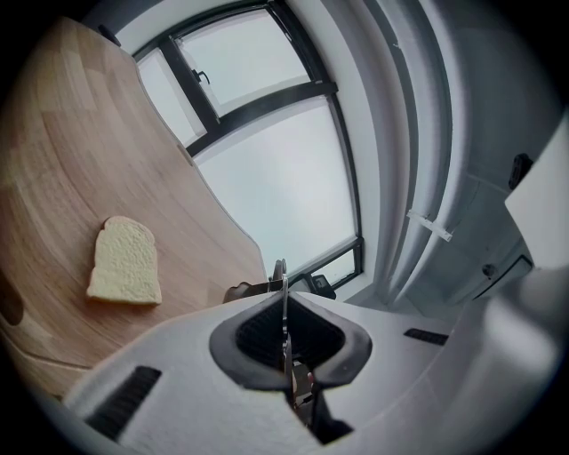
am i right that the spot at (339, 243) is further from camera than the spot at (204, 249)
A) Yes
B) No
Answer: A
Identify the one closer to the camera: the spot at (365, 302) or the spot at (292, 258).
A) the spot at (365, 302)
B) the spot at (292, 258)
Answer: B
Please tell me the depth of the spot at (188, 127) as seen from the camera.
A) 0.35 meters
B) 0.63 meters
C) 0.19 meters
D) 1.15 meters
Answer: B
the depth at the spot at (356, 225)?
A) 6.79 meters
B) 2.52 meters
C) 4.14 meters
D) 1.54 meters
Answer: D
